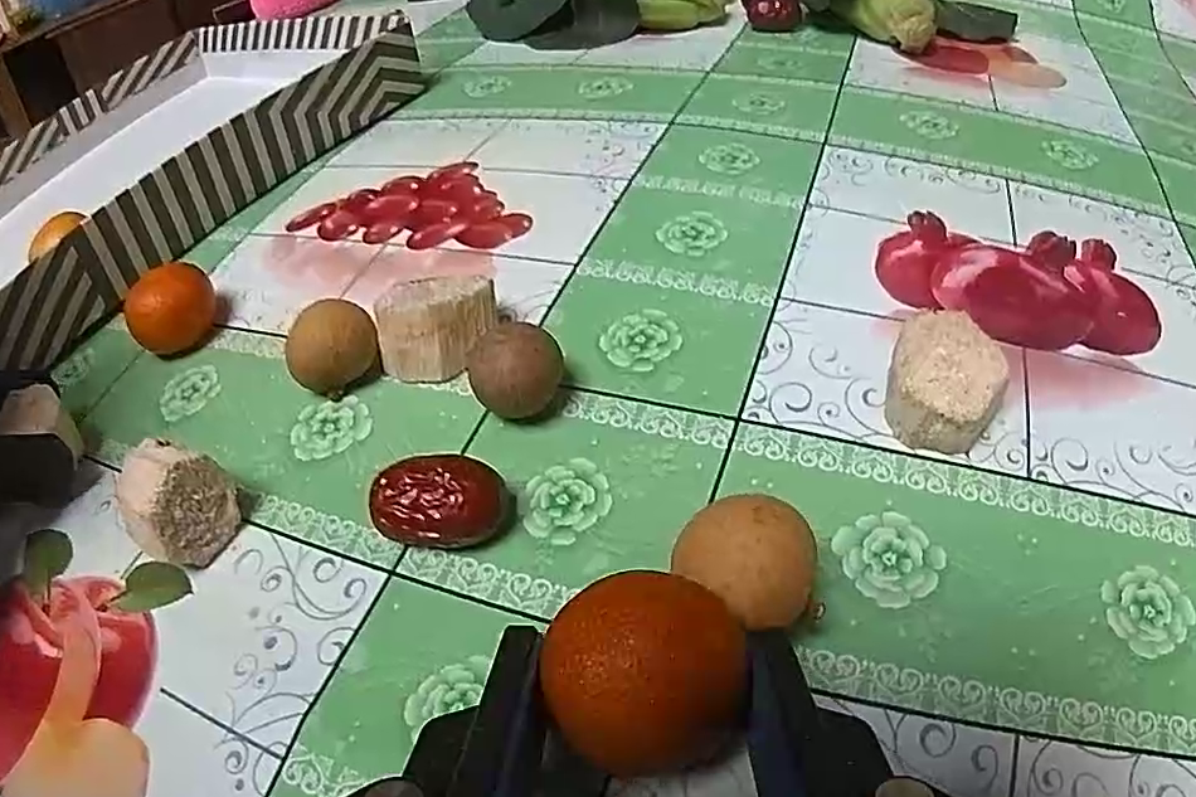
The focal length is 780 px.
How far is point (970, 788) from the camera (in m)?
0.112
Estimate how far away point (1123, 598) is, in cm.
13.1
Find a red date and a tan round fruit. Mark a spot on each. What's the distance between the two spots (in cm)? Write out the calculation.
Red date: at (440, 501), depth ~ 15.0 cm
Tan round fruit: at (743, 559), depth ~ 12.8 cm
Difference in the image plane ~ 5.7 cm
Depth difference = 15.0 - 12.8 = 2.2 cm
Distance = sqrt(difference in the image plane**2 + depth difference**2) = sqrt(5.7**2 + 2.2**2) = 6.1 cm
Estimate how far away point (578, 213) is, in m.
0.235
